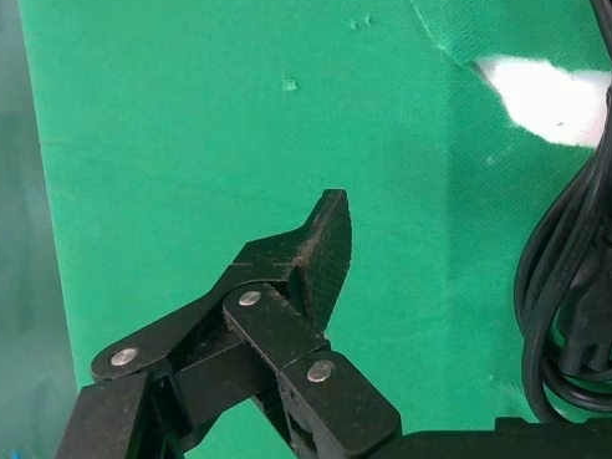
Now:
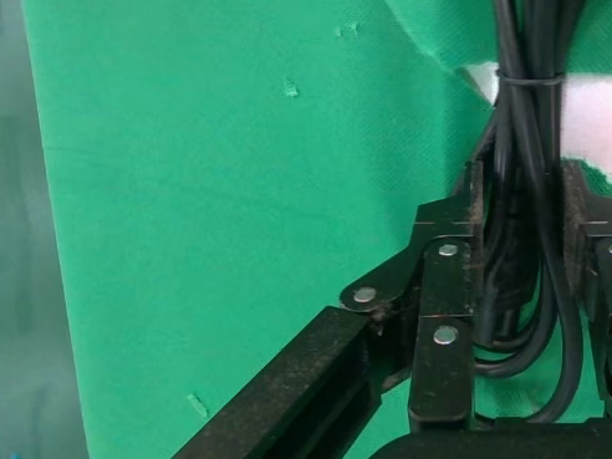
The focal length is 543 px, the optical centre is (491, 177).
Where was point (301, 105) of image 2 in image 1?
[301, 99]
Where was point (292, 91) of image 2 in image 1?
[291, 85]
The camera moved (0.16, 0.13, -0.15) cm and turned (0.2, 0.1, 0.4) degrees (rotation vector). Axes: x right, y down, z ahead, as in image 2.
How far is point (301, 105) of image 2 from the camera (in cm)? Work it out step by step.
In image 1: (301, 99)
Lens distortion: small
Without the rotation = (301, 99) rotated by (-0.2, -0.1, -0.4) degrees = (299, 102)
Shift in y = 102 - 105 = -3 px, too small to triangulate
Depth by eye ~ 21.4 cm
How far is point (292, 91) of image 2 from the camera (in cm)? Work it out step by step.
In image 1: (291, 85)
Lens distortion: small
Without the rotation = (291, 85) rotated by (-0.2, -0.1, -0.4) degrees = (289, 88)
Shift in x = 289 - 292 = -3 px, too small to triangulate
Depth by eye ~ 21.4 cm
